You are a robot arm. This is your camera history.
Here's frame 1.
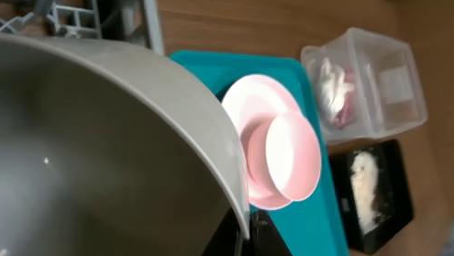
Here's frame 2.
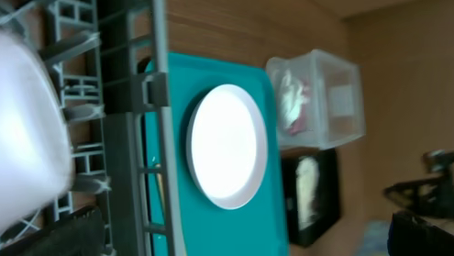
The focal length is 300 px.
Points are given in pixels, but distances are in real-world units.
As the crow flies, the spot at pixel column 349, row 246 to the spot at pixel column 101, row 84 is 892 mm.
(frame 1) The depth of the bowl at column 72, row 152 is 135 mm.
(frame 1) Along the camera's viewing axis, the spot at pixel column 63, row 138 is 131 mm out.
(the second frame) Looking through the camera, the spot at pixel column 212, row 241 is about 433 mm away.
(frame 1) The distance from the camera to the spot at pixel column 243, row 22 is 452 mm.
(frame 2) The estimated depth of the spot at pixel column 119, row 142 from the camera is 279 mm.
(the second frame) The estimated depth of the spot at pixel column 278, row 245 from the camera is 571 mm.
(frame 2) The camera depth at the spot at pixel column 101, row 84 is 294 mm.
